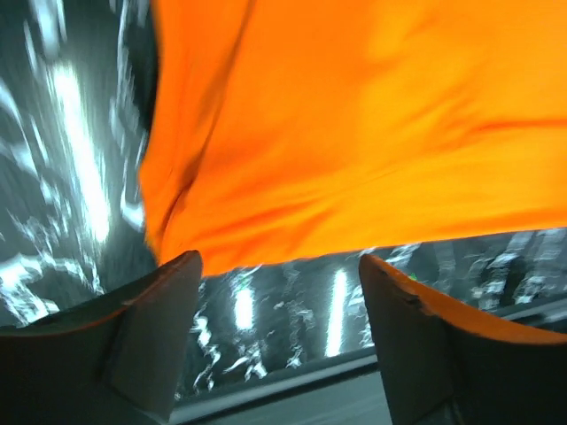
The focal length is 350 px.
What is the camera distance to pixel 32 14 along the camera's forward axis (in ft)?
0.521

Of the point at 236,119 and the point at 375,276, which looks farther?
the point at 236,119

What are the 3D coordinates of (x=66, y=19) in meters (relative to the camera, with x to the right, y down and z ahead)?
(-0.104, -0.094, 0.163)

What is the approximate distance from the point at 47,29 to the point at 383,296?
0.630ft

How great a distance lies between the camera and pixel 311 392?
1.167ft

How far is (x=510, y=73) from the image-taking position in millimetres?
258

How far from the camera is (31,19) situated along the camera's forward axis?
15.9cm

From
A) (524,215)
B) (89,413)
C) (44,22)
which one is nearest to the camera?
(89,413)

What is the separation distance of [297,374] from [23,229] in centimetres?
26.2

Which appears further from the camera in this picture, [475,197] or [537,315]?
[537,315]

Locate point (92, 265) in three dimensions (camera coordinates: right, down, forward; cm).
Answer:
(-12.4, 3.2, 22.0)

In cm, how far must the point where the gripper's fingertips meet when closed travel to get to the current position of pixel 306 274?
13.9

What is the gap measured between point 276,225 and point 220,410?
0.201 metres

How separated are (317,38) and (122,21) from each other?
102 millimetres

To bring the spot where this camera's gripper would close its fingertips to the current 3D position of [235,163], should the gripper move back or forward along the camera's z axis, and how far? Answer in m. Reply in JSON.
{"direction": "forward", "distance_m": 0.065}

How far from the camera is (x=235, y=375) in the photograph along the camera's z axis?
309 millimetres

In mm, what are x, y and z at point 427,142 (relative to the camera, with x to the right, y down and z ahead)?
(104, -54, 252)

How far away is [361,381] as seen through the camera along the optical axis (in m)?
0.376

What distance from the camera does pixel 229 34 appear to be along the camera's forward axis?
0.603ft

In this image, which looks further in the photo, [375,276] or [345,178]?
[345,178]

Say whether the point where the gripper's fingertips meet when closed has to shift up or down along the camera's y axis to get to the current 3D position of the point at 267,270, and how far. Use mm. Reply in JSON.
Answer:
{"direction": "down", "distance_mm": 23}

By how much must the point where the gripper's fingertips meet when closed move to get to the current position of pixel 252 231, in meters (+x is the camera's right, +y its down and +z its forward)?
(-0.020, -0.008, 0.094)

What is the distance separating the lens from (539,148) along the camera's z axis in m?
0.302

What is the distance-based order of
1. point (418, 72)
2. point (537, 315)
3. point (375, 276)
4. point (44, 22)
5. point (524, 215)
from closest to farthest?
point (375, 276), point (44, 22), point (418, 72), point (524, 215), point (537, 315)

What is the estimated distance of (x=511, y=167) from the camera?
301mm

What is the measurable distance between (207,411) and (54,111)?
27.9 cm

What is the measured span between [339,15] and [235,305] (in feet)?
0.698
